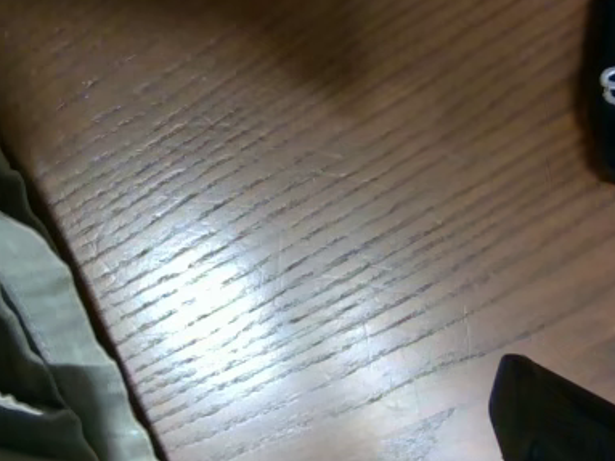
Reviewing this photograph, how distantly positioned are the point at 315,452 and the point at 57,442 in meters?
0.084

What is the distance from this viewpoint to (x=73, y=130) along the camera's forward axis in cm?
12.1

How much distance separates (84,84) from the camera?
4.60 inches

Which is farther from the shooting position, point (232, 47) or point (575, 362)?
point (575, 362)

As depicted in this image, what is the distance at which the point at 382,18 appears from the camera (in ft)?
0.401

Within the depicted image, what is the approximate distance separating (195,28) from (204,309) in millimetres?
76

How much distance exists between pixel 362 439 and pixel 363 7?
0.436 ft

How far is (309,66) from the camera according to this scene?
124 mm

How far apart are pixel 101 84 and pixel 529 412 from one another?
10.9cm

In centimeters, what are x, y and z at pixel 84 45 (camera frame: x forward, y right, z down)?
(11.3, -5.2, -4.3)

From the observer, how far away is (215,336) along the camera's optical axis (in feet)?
0.500

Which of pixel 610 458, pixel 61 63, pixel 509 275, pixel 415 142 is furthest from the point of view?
pixel 509 275

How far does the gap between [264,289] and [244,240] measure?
1.7cm

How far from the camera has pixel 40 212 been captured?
12.8 centimetres

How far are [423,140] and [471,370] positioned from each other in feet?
0.255

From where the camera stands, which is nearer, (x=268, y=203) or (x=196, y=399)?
(x=268, y=203)

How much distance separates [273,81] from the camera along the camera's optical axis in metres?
0.124

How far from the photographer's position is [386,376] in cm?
16.8

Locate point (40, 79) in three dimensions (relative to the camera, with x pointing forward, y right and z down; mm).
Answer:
(115, -63, -36)

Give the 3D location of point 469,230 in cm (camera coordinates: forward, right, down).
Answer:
(15.0, 4.3, 0.0)

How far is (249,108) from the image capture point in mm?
126

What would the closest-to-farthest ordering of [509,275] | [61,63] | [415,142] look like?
[61,63] < [415,142] < [509,275]
